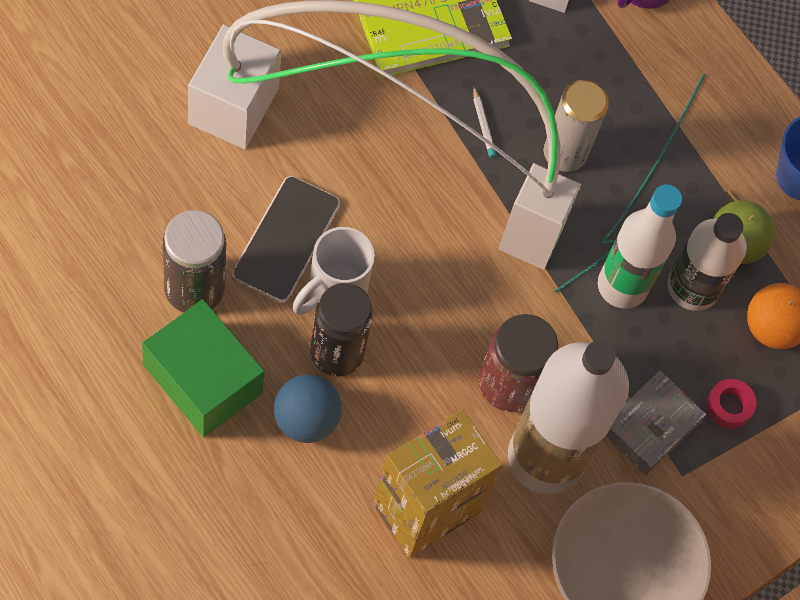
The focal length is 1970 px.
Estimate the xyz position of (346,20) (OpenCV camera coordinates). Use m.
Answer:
(-0.064, -0.336, 2.367)

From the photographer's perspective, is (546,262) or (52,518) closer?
(52,518)

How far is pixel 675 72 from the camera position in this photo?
7.819 ft

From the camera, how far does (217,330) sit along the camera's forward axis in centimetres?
212.1

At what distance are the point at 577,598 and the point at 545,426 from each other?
8.67 inches

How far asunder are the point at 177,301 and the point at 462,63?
467 mm

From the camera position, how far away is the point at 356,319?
6.799 feet

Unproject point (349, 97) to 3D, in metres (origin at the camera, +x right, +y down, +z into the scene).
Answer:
(-0.060, -0.239, 2.327)

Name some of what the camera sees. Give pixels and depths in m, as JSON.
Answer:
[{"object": "jar", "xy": [341, 329], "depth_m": 2.067}, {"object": "bottle", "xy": [640, 250], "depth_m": 2.122}]

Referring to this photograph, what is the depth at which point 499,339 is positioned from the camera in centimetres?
209.1

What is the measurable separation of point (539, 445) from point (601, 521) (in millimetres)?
151

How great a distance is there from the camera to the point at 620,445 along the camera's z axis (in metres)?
2.177

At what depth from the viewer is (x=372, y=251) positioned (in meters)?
2.144

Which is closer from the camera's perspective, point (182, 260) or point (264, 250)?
point (182, 260)

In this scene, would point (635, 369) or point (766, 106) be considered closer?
point (635, 369)

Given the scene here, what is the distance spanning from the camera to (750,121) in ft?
7.766

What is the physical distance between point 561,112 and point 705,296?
0.865ft

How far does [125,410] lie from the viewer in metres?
2.151
